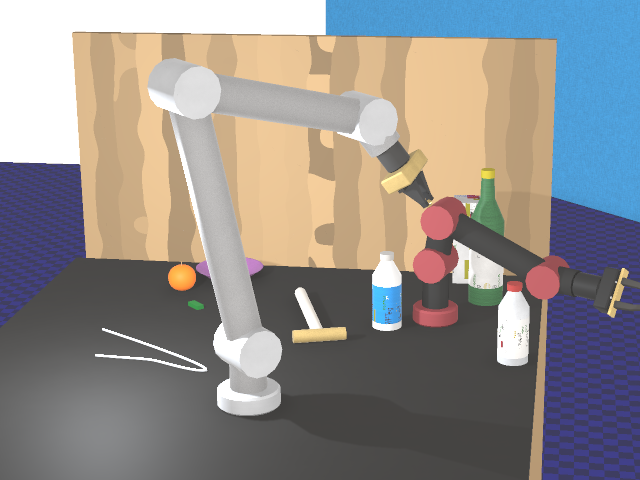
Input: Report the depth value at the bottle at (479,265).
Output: 3.17 m
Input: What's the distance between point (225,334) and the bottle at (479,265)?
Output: 0.75 m
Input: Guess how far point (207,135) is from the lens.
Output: 2.46 m
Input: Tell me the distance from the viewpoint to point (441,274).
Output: 3.03 m
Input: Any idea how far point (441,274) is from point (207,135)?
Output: 0.76 m
